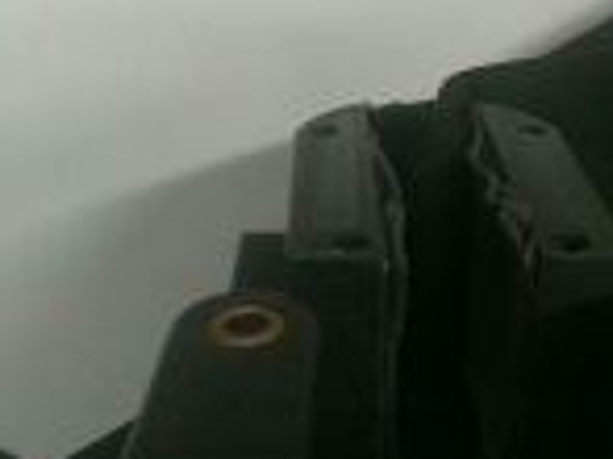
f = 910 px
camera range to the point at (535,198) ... 8.4 centimetres
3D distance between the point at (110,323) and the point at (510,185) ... 6.4 centimetres
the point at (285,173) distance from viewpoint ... 14.0 centimetres
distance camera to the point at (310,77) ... 14.6 centimetres
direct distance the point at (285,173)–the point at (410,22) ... 3.6 centimetres
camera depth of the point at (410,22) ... 15.2 centimetres
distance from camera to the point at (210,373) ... 6.8 centimetres
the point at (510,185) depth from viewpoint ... 8.7 centimetres
